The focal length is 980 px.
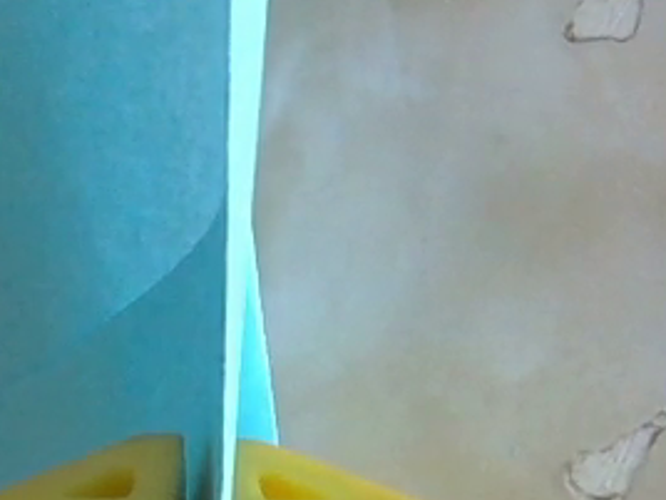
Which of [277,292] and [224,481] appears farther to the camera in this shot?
[277,292]

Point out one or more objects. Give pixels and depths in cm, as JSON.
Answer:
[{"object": "paper", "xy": [8, 21], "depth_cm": 12.0}]

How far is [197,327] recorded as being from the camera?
0.109 meters

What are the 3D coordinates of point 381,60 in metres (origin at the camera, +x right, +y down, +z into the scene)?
(0.006, -0.023, 0.120)

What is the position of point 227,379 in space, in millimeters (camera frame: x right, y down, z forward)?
(-11, 13, 105)

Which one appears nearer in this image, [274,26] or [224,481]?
[224,481]

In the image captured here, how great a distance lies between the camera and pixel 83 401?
0.110 meters

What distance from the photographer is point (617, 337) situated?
0.374ft

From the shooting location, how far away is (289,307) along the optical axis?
115 millimetres

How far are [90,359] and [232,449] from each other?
29 mm

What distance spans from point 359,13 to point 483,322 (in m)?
0.040

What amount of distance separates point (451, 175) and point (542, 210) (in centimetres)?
1.1

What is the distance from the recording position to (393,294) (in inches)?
4.53

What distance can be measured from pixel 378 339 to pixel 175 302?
0.023 meters

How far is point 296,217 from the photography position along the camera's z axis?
0.117 m

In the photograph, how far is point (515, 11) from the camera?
0.121m

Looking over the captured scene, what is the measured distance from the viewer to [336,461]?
112mm
